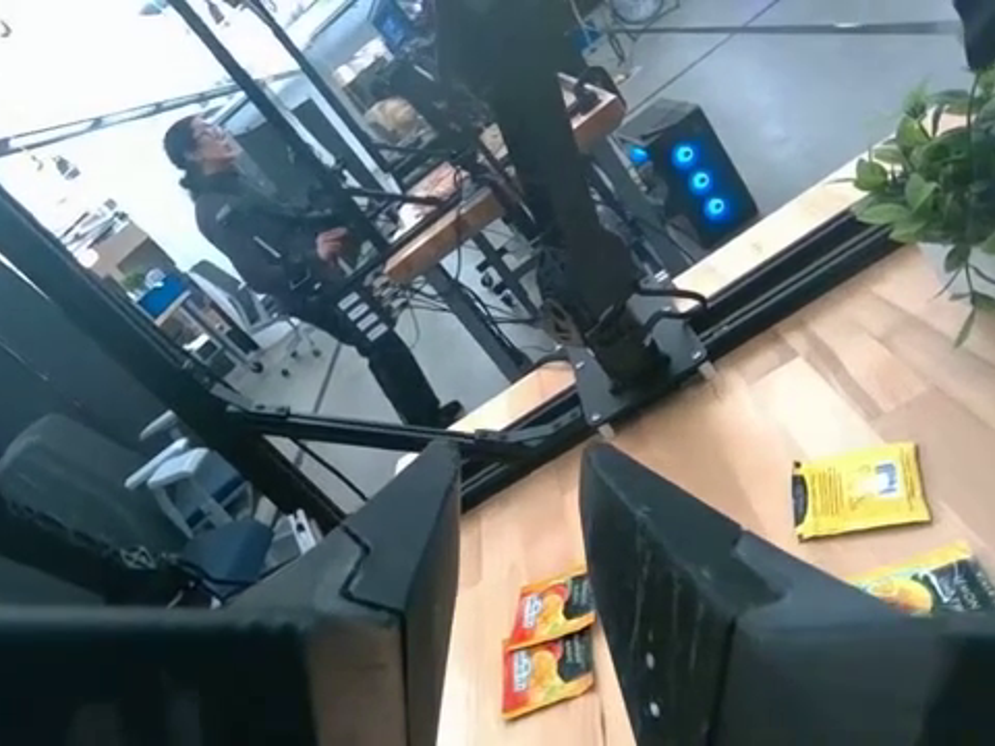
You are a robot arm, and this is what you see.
- How far must the arm move sideways so the gripper is aligned with the yellow sachet located at (x=859, y=494)?
[A] left: 24 cm
[B] right: 24 cm
- B
- How far is the yellow sachet located at (x=859, y=494) in front of your fingers, counting only the gripper's forward direction?
[A] 27 cm
[B] 54 cm
[C] 108 cm
- A
- Which way in the onboard image, up or down, gets the tool pointing at the yellow sachet located at (x=859, y=494)?
[A] down
[B] up
- A
